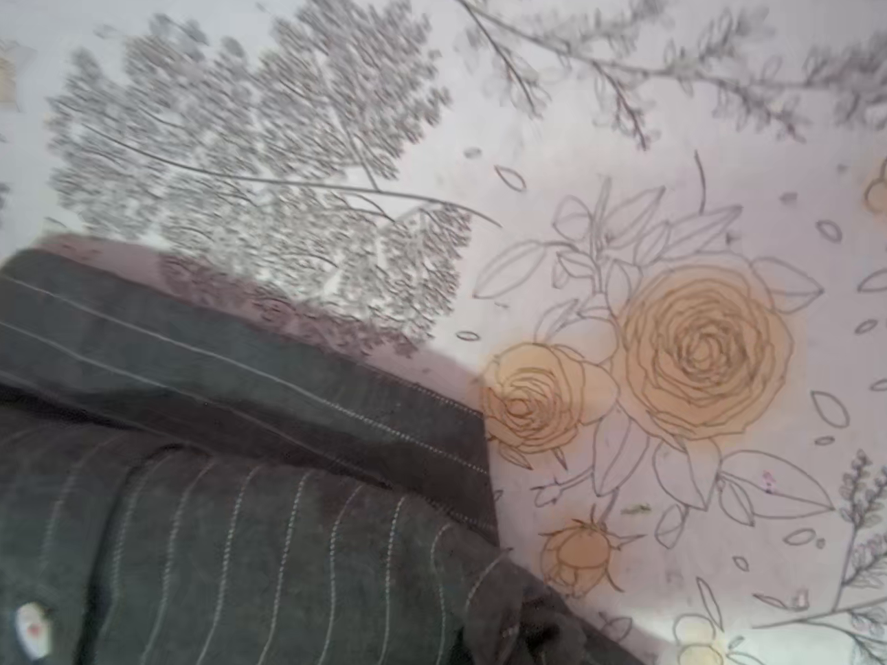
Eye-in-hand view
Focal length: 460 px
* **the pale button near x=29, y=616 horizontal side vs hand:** left
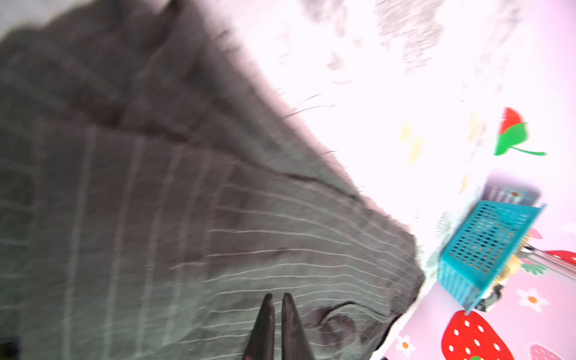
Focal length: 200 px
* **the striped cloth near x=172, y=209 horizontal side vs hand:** left
